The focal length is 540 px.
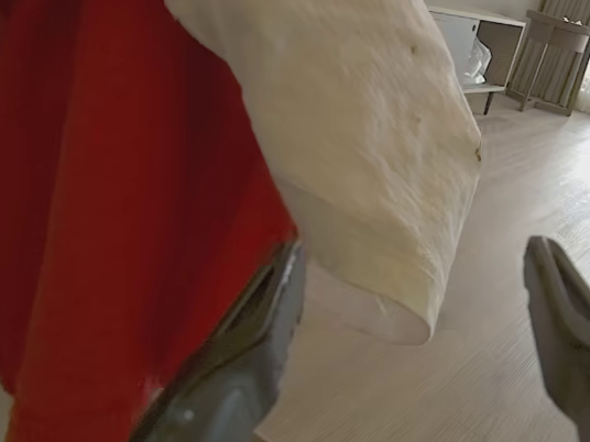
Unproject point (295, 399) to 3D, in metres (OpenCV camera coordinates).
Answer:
(0.005, 0.264, 0.856)

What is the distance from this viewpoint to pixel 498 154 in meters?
2.102

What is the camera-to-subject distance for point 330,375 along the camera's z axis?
912 millimetres

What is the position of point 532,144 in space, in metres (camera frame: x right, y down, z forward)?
(1.061, -0.337, 2.310)

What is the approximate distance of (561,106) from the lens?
3064mm

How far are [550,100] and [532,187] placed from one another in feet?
5.187

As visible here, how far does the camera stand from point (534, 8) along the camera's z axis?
3.125 meters

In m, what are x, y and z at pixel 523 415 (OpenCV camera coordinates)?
(0.375, 0.324, 0.884)

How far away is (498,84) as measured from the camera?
254.3cm

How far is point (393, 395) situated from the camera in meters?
0.887

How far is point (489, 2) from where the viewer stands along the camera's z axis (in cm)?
278.8

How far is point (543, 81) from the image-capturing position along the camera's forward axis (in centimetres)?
308.3

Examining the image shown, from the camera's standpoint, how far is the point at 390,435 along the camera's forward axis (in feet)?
2.689
